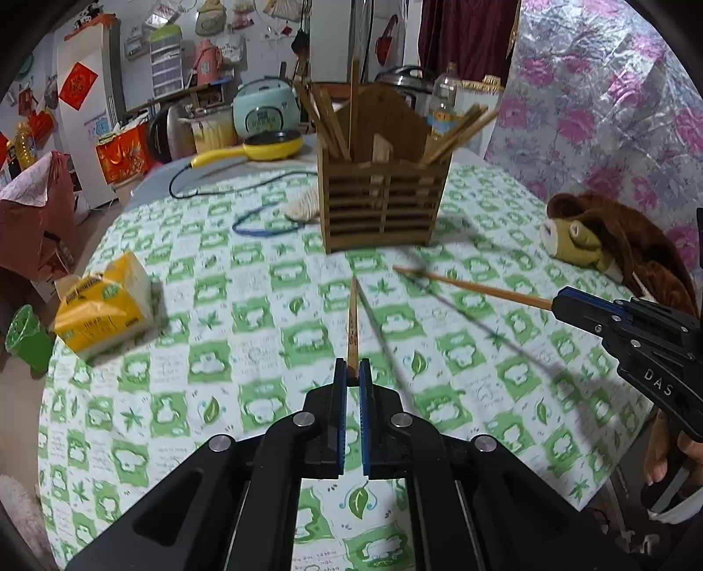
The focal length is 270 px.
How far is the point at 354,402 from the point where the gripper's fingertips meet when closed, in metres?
0.09

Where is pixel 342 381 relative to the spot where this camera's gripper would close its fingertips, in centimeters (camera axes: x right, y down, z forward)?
(-0.4, -0.3, -2.8)

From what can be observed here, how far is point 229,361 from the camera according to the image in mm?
223

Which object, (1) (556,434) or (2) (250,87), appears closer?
(1) (556,434)

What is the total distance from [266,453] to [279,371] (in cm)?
16.3

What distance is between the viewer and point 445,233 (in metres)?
0.37

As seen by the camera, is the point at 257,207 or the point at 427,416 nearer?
the point at 427,416

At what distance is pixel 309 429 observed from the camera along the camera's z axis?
0.246 feet

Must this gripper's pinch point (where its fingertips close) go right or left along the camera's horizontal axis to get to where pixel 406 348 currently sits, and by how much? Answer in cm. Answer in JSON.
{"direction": "right", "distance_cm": 5.0}

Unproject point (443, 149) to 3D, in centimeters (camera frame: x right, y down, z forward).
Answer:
(9.7, -16.0, 24.5)

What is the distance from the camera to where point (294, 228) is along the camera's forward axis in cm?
35.1

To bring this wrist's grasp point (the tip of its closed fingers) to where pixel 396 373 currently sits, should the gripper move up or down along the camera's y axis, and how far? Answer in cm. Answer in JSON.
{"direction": "down", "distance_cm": 2.9}

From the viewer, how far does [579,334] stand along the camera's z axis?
25.6 cm

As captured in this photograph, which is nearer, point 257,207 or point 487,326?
point 487,326

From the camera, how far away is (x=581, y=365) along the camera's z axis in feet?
0.74

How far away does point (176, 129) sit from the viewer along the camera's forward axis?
630 millimetres

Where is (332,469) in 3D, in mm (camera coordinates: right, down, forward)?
(-6, 49, 67)

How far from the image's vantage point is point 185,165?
57.4 centimetres

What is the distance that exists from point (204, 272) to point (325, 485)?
0.27m

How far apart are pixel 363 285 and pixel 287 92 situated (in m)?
0.73

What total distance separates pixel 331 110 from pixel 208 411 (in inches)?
10.65

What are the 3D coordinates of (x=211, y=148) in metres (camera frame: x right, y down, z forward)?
(-0.467, -0.498, 0.702)

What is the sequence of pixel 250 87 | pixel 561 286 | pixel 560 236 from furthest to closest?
1. pixel 250 87
2. pixel 560 236
3. pixel 561 286

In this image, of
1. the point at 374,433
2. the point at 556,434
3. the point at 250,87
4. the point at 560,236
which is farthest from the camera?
the point at 250,87

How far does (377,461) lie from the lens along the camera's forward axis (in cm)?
6.6

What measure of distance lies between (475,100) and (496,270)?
0.81 metres

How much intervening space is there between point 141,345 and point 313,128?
2.825 ft
